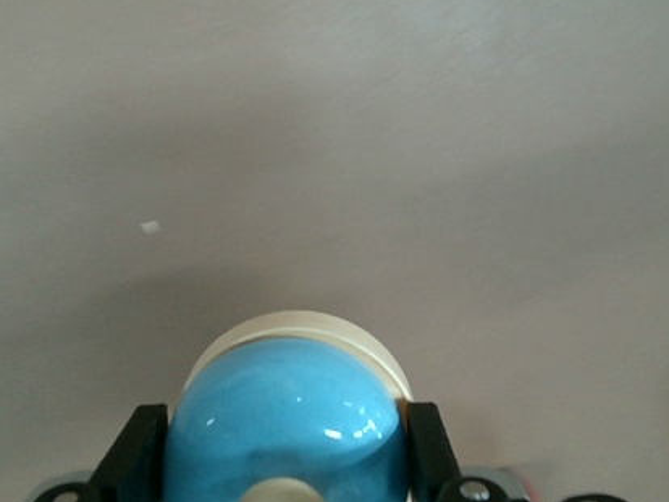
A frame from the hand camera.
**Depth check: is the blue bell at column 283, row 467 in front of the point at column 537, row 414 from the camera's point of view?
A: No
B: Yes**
B

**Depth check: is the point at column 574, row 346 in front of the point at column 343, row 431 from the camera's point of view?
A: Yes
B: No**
B

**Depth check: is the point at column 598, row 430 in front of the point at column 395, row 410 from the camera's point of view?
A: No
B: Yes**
A

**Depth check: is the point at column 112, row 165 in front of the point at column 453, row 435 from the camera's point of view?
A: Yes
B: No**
A

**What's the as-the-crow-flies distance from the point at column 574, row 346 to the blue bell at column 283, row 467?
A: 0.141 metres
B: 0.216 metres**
B

